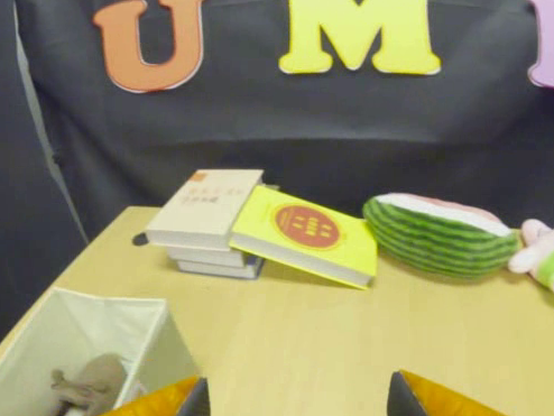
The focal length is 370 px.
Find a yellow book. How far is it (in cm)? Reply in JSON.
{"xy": [306, 237], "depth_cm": 67.1}
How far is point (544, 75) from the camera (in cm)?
63.8
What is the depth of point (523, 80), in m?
0.665
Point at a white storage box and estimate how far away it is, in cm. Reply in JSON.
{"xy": [76, 363], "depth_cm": 45.7}
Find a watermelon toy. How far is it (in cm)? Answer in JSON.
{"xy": [441, 233], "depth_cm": 60.3}
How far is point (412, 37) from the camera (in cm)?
66.7
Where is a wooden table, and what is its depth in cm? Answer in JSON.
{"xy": [329, 366], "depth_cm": 51.4}
